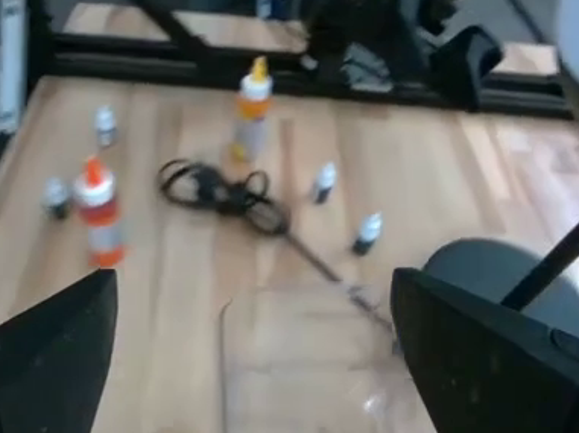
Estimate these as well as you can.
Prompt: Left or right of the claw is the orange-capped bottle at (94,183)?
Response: left

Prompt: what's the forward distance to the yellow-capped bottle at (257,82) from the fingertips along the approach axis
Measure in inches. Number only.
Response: 16.1

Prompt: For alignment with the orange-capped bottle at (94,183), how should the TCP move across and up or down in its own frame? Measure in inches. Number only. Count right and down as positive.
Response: (-4.3, 2.2)

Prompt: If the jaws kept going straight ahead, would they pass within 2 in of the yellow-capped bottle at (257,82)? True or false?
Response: true

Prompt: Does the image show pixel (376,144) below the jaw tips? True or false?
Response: false

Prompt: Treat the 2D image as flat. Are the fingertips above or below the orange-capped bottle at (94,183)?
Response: below

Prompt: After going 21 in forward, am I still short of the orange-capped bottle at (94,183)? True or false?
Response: false

